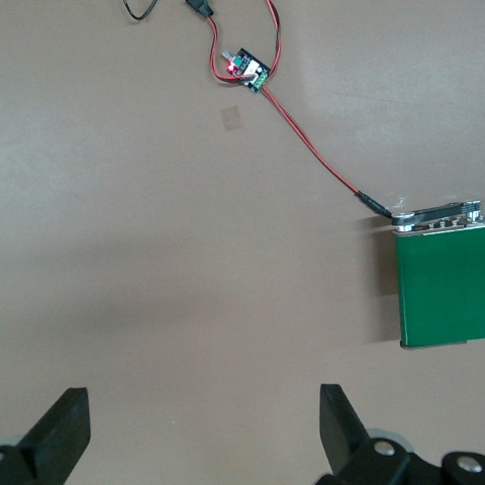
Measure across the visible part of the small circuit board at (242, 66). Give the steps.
Real size ≈ 6.4 cm
Endpoints: (224, 52), (263, 82)
Size in pixels = √((263 − 224)² + (82 − 52)²) = 49 px
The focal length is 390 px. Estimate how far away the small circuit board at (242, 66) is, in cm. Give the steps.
Distance = focal length × real size / size in pixels = 390 × 6.4 / 49 = 50.9 cm
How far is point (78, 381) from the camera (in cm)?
61.1
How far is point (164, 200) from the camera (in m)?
0.551
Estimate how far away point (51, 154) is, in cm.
54.1
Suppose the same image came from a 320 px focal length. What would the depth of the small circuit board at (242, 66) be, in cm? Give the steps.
Distance = focal length × real size / size in pixels = 320 × 6.4 / 49 = 41.8 cm
